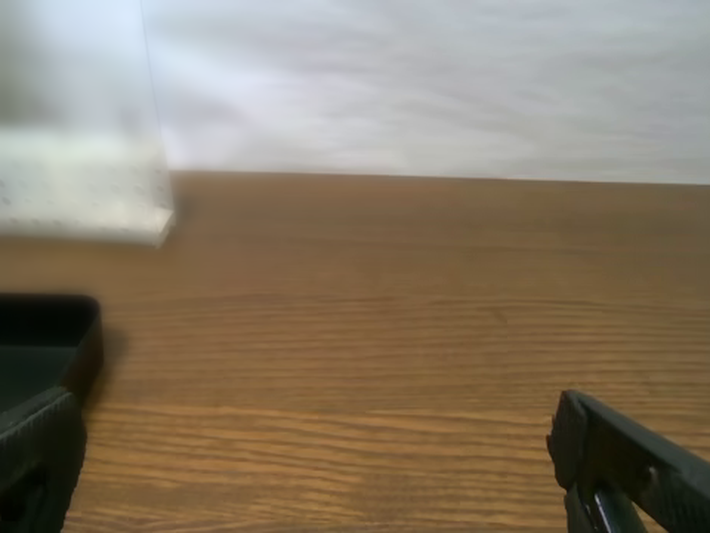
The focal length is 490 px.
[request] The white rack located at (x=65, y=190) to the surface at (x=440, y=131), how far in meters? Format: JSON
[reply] {"value_m": 0.424}
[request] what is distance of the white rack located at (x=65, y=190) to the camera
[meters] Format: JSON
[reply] {"value_m": 0.427}
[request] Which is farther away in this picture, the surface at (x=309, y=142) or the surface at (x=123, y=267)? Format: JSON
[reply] {"value": "surface at (x=309, y=142)"}
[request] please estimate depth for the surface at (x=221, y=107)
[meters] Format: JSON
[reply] {"value_m": 0.572}
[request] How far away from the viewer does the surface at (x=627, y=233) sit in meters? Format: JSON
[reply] {"value_m": 0.545}
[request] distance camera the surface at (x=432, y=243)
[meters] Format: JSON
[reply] {"value_m": 0.500}
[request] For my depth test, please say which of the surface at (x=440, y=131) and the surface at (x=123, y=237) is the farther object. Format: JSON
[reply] {"value": "surface at (x=440, y=131)"}
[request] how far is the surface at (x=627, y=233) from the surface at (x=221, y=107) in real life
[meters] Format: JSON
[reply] {"value_m": 0.480}
